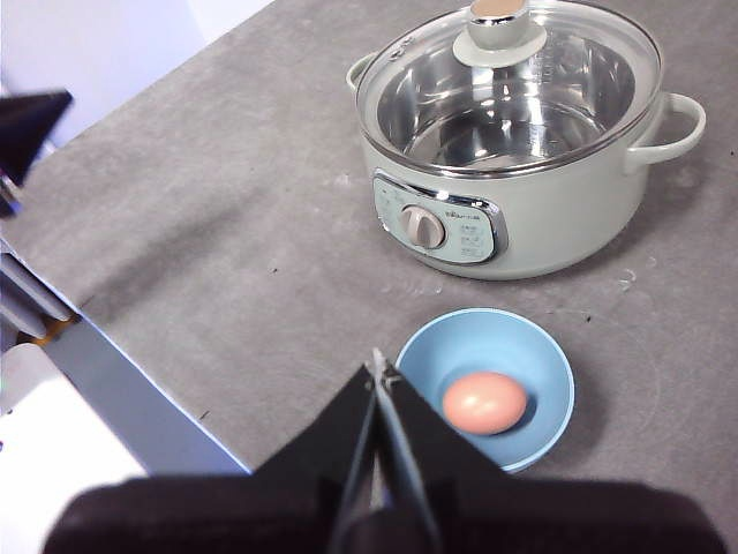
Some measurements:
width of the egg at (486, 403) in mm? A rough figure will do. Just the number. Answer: 58
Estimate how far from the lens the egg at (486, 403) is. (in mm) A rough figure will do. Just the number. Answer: 362
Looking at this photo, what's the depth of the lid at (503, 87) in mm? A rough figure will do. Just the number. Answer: 498
